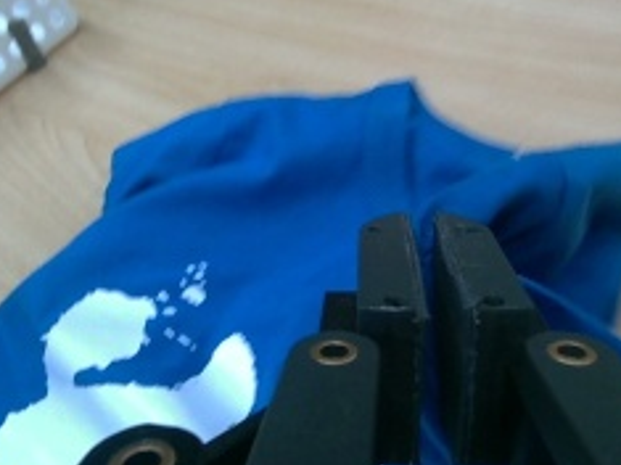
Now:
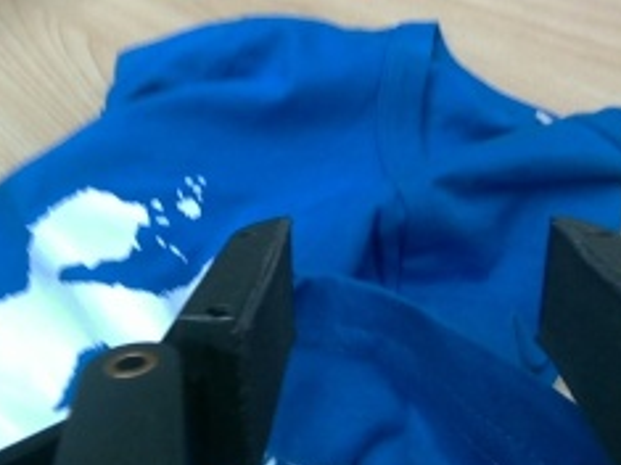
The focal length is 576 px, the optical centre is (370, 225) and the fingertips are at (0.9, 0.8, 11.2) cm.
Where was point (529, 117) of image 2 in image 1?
[505, 157]
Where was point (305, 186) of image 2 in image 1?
[302, 257]
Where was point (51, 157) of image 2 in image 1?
[57, 261]
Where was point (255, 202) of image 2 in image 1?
[257, 280]
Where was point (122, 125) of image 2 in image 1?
[122, 222]
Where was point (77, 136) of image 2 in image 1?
[81, 237]
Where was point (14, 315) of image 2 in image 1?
[36, 424]
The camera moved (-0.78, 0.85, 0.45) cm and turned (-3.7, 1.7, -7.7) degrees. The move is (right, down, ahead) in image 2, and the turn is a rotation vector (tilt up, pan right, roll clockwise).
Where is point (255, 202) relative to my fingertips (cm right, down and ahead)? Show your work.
In image 1: (257, 280)
Lens distortion: small
Without the rotation = (257, 280) rotated by (3.7, -1.7, 7.7) degrees = (236, 226)
Parallax in y = 226 - 202 = 24 px
Pixels from centre = 226 - 225 = 1 px
Depth = (focal length * move down - pixels from centre * move ahead) / parallax = (576 * 0.85 - 1 * 0.45) / 24 = (489.6 - 0.45) / 24 = 489.15 / 24 = 20.4 cm
Right of the camera = (x - centre x) * depth / focal length = (255 - 370) * 20.4 / 576 = -4.1 cm
Down from the camera = (y - centre y) * depth / focal length = (202 - 225) * 20.4 / 576 = -0.8 cm
From the fingertips = (right, down, depth) - fingertips = (-4.1, -0.8, 20.4) - (0.9, 0.8, 11.2) = (-5.0, -1.6, 9.2) cm
Is that point where the fingertips would close? no
